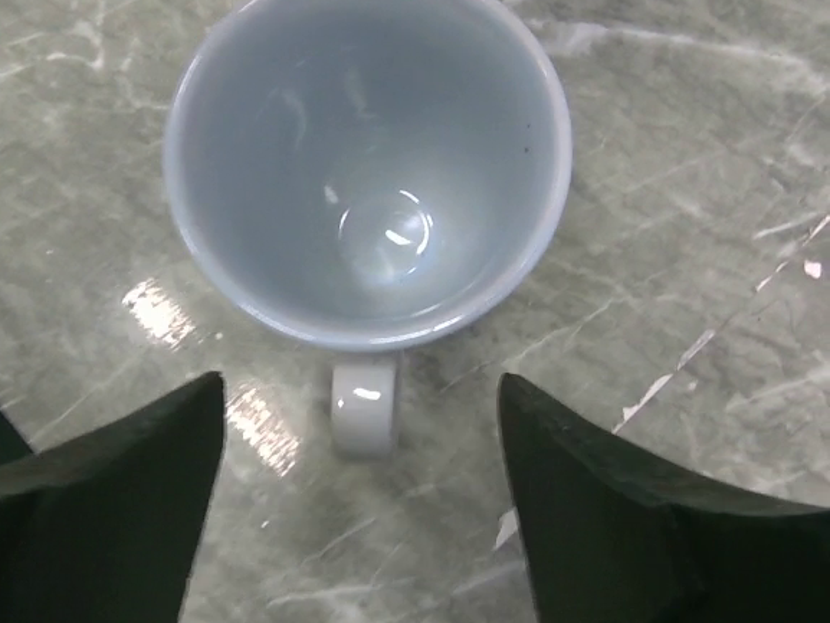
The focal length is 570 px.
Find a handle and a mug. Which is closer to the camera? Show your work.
Handle: pixel (364, 384), depth: about 12.1 cm
Mug: pixel (367, 148), depth: about 15.9 cm
Comparison: 12.1 < 15.9
Closer to the camera: handle
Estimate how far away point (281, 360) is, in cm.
21.1
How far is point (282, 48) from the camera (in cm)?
12.9
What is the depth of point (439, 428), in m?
0.20
